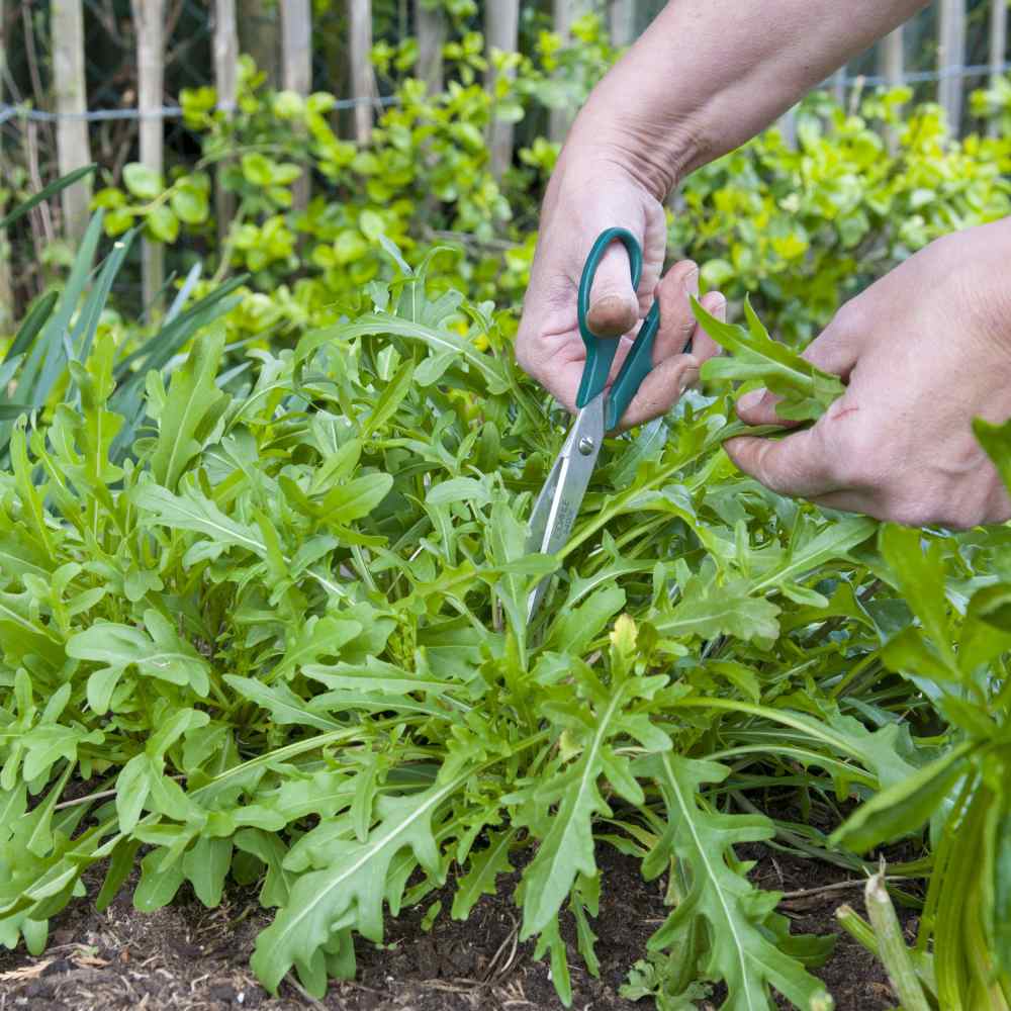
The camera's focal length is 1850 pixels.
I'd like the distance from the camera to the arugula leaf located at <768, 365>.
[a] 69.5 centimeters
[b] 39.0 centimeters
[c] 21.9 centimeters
a

